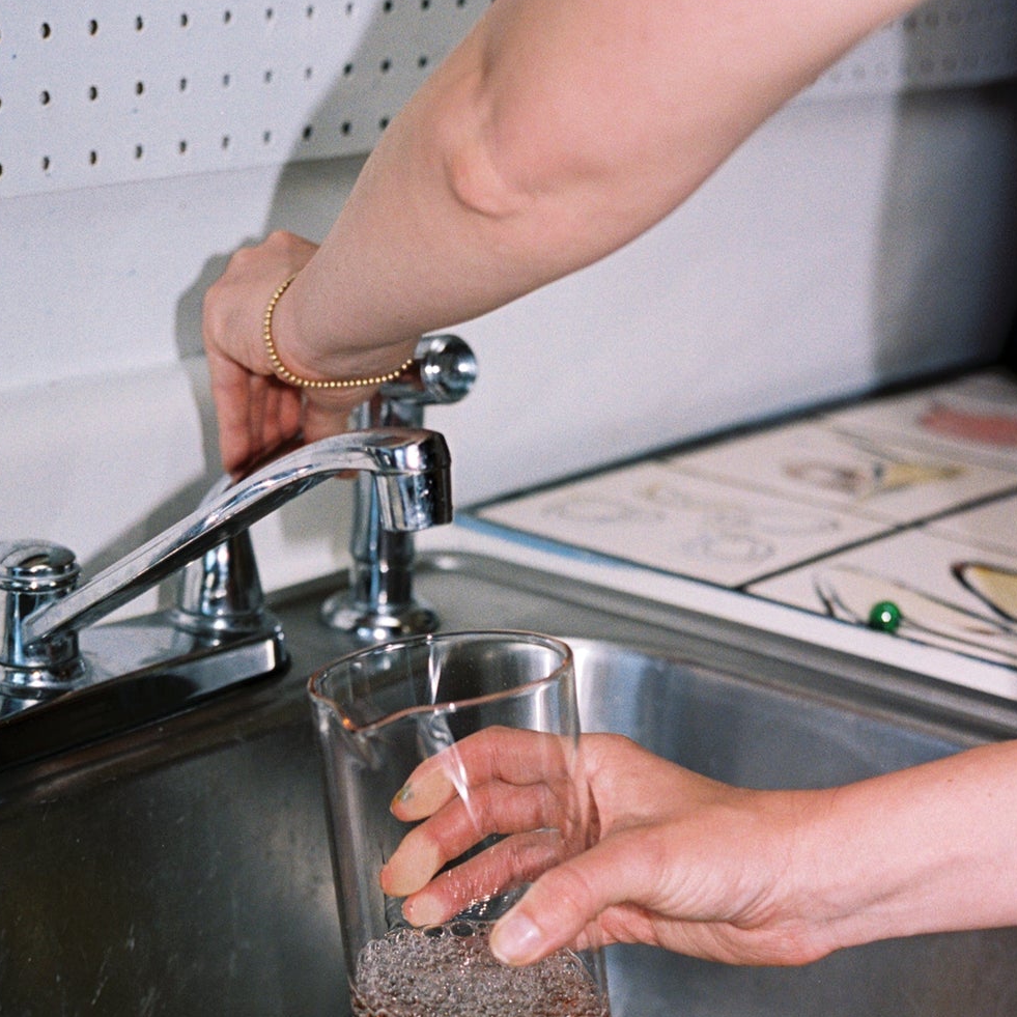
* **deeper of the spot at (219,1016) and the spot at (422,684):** spot at (219,1016)
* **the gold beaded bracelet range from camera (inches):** 44
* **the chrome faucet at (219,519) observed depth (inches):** 43
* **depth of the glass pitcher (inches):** 38
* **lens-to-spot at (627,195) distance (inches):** 36
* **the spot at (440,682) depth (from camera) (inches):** 40
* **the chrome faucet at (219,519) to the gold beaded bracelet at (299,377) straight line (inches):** 3
